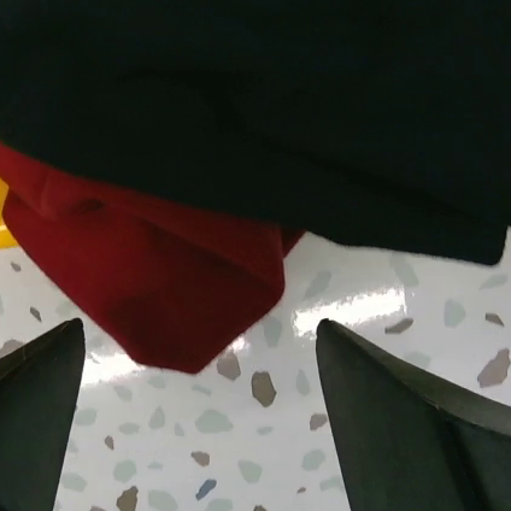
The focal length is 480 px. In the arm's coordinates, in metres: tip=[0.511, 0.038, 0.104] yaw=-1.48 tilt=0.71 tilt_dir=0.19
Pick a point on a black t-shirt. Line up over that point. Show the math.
Black t-shirt: at (291, 99)
Where the gripper would land: (199, 332)
Offset right in the image ≈ 0.022 m
Offset up in the image ≈ 0.059 m
Image right, in the arm's axes = (cos(yaw), sin(yaw)) = (cos(-1.48), sin(-1.48)) = (0.091, -0.996)
Image up, in the arm's axes = (-sin(yaw), cos(yaw)) = (0.996, 0.091)
Move = offset right · image right + offset up · image up = 0.022 · (0.091, -0.996) + 0.059 · (0.996, 0.091) = (0.061, -0.017) m
Goal = tip + move = (0.511, 0.038) + (0.061, -0.017) = (0.572, 0.021) m
Distance to move = √(0.061² + (-0.017)²) = 0.063 m
Lined up before moving (within 0.02 m)? 0.063 ≥ 0.02, so no
